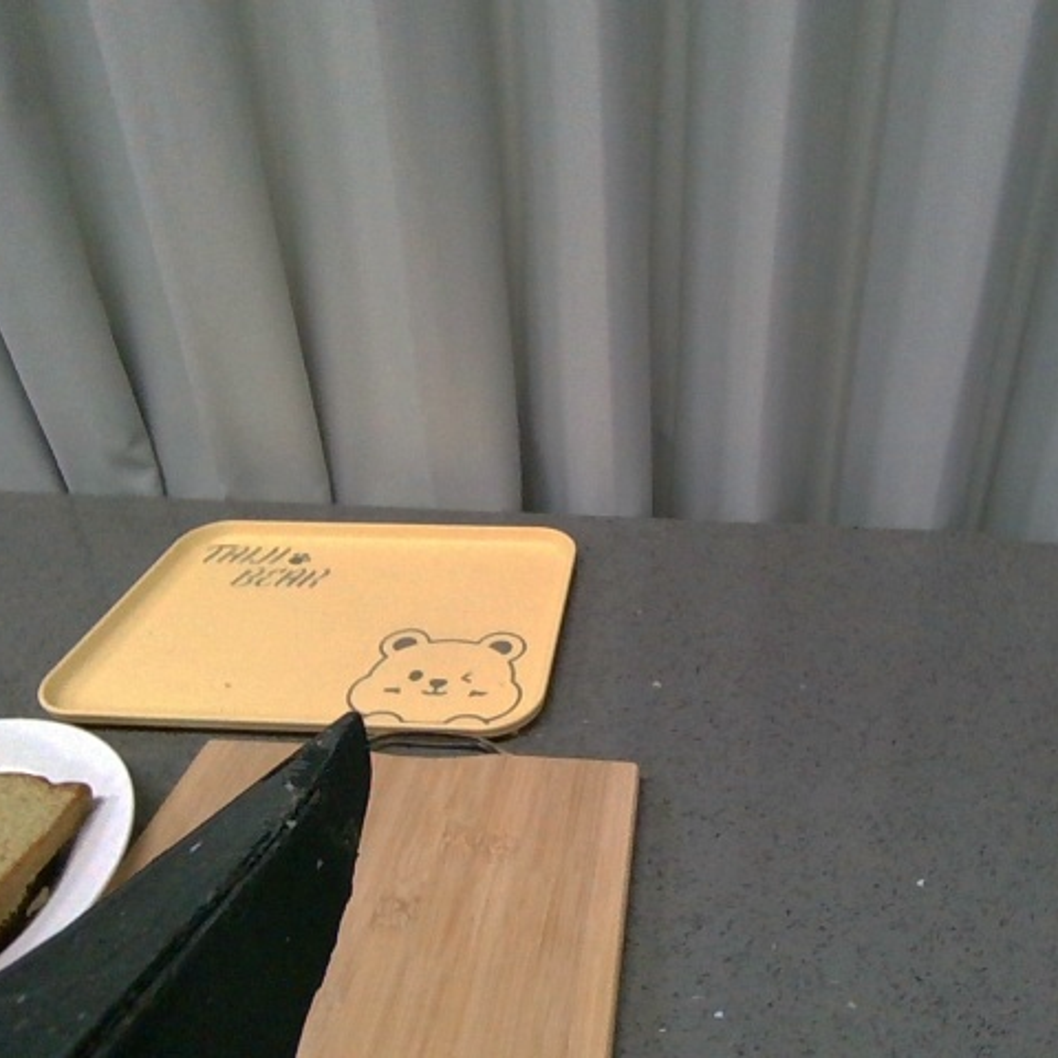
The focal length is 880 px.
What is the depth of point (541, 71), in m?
0.572
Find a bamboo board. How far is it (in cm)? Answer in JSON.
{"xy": [488, 884], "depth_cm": 39.8}
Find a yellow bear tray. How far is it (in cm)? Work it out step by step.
Position in the image: (311, 629)
Opposite edges: (95, 623), (557, 634)
Apparent span = √((557 - 95)² + (634 - 623)²) = 462 px
Physical span ≈ 31.1 cm
Distance = focal length × physical span / apparent span = 880 × 31.1 / 462 = 59.2 cm
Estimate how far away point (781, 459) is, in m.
0.714
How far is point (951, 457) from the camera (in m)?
0.691
